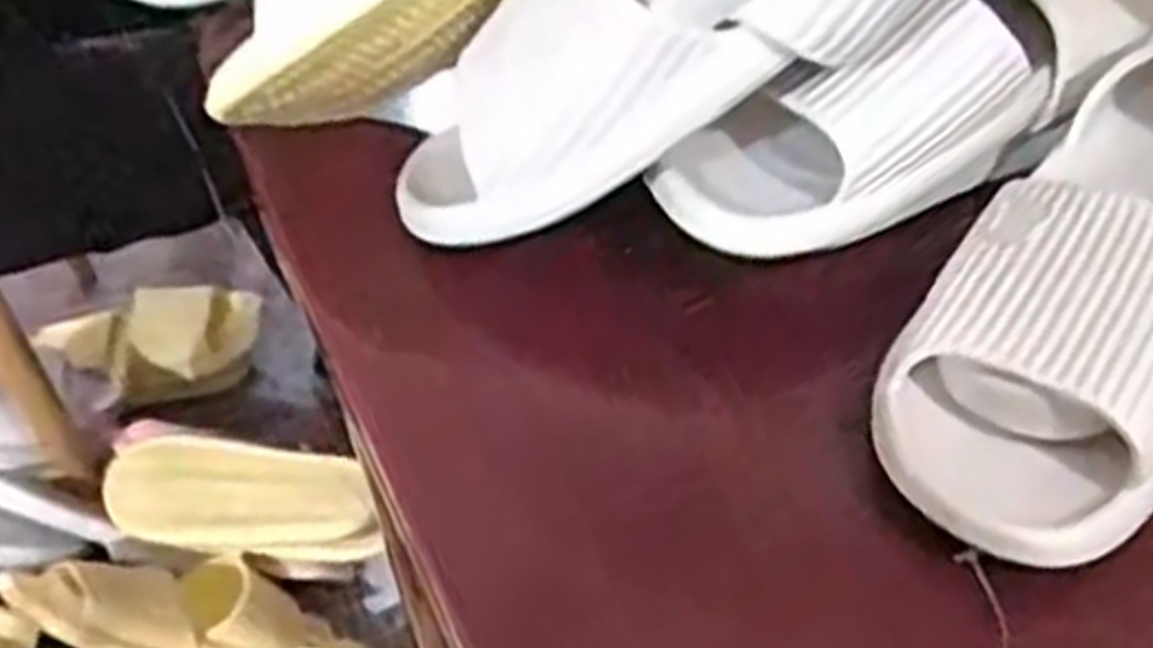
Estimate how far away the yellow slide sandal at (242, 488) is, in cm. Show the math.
Endpoints: (104, 481), (380, 524)
Real size: about 26.0 cm
Size in pixels = sqrt((380 - 104)^2 + (524 - 481)^2) = 279 px
Focal length: about 1360 px
Depth = focal length * real size / size in pixels = 1360 * 26.0 / 279 = 126.7 cm
